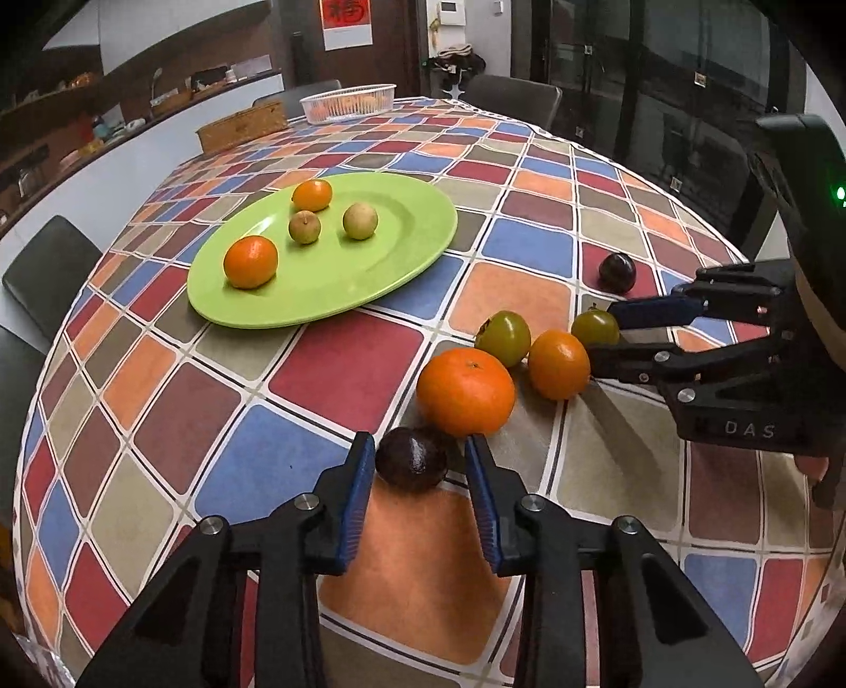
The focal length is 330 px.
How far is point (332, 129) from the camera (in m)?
0.564
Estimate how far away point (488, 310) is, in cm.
18.8
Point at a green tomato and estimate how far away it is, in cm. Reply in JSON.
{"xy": [503, 335], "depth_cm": 14.7}
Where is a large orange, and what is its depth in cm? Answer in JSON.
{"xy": [465, 390], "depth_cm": 11.8}
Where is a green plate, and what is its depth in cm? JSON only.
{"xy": [330, 275], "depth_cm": 20.8}
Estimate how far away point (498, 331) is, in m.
0.149
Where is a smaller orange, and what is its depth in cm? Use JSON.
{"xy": [251, 261], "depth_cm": 18.6}
